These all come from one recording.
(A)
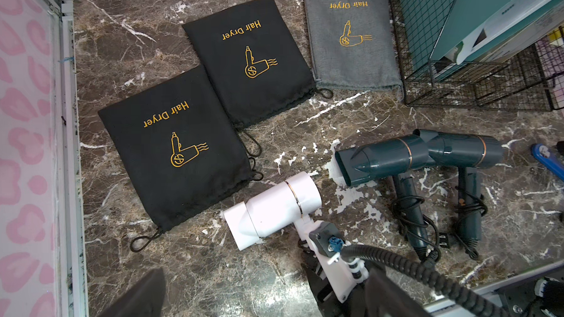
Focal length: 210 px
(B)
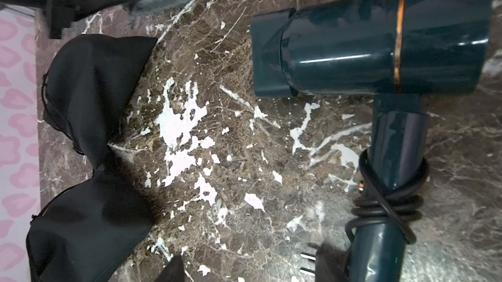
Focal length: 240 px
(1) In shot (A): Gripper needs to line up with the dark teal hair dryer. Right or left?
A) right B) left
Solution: A) right
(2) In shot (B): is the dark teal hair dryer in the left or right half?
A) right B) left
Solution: A) right
